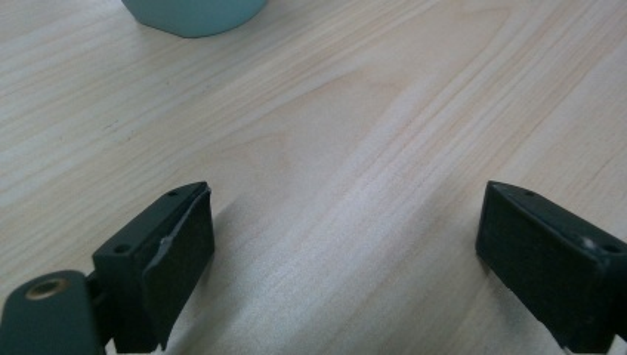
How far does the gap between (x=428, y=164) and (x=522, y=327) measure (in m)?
0.057

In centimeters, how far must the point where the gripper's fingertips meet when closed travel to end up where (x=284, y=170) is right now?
2.2

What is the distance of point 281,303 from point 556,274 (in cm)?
6.9

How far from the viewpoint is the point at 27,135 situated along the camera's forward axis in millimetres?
122

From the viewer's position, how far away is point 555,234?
65 mm

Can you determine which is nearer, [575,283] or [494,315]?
[575,283]

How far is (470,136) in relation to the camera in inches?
4.85

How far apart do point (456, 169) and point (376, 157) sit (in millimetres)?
29

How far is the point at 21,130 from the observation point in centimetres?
12.3

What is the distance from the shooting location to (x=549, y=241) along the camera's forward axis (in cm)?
6.6

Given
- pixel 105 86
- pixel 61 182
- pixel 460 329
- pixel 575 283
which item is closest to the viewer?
pixel 575 283

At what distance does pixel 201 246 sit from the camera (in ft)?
0.275

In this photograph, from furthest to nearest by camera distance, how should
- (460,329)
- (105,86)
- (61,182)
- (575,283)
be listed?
1. (105,86)
2. (61,182)
3. (460,329)
4. (575,283)

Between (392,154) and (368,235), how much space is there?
33 mm

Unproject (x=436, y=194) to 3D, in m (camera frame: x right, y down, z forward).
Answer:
(0.043, 0.006, 0.112)

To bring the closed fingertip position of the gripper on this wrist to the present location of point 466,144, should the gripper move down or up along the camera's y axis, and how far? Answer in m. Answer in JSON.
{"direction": "up", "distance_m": 0.020}

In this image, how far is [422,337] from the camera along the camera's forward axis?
3.59 inches

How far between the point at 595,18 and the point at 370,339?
186 mm

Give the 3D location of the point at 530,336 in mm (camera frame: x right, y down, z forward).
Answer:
(62, 46, 91)

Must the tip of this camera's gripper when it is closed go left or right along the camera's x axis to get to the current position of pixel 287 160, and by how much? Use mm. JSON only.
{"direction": "left", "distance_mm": 19}

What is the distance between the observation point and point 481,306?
0.095m

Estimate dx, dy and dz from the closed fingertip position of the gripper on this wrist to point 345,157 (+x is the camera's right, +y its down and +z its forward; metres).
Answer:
(0.002, -0.015, 0.005)

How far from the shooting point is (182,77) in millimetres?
136

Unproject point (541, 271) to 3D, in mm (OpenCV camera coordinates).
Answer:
(49, 20, 68)

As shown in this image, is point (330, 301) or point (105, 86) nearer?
point (330, 301)

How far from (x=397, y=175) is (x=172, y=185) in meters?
0.080
